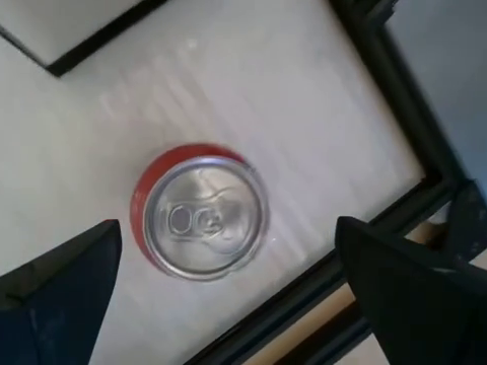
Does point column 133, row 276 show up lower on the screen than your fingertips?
Yes.
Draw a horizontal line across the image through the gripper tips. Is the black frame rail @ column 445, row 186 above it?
Yes.
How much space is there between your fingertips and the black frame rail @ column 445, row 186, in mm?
Approximately 277 mm.
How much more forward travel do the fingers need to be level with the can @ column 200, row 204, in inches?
About 1.3 in along the axis.
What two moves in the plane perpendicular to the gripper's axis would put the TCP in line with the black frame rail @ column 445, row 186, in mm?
It's 209 mm right and 50 mm down in the gripper's frame.
